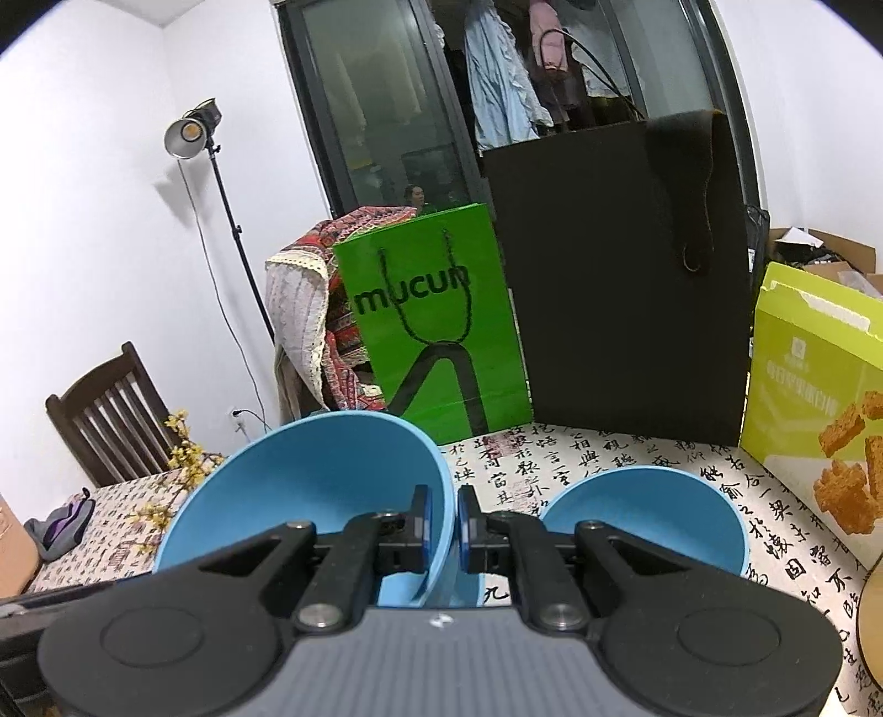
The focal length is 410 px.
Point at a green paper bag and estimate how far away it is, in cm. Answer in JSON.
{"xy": [427, 292], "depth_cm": 43.6}
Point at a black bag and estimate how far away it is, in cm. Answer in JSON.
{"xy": [621, 225], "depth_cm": 33.2}
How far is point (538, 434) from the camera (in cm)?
48.8
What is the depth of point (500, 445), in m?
0.489
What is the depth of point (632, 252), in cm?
33.9
